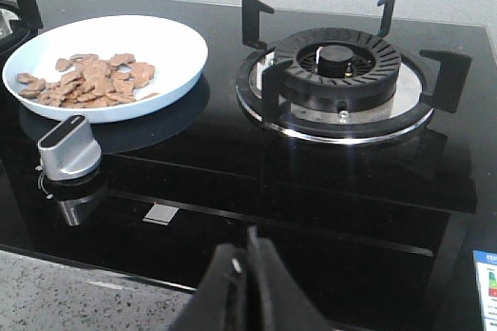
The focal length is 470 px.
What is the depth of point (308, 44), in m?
0.433
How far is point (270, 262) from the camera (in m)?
0.099
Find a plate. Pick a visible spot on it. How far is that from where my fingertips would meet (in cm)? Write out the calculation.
Where the fingertips would meet: at (248, 279), depth ≈ 11.7 cm
Plate: at (160, 42), depth ≈ 49.1 cm
Forward = object depth - fingertip depth = 49.1 - 11.7 = 37.4 cm
Right of the fingertips ≈ -8.3 cm
Down from the fingertips ≈ -14.5 cm
Total distance = sqrt(forward^2 + right^2 + down^2) = sqrt(37.4^2 + (-8.3)^2 + (-14.5)^2) = 41.0 cm
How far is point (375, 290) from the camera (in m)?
0.262
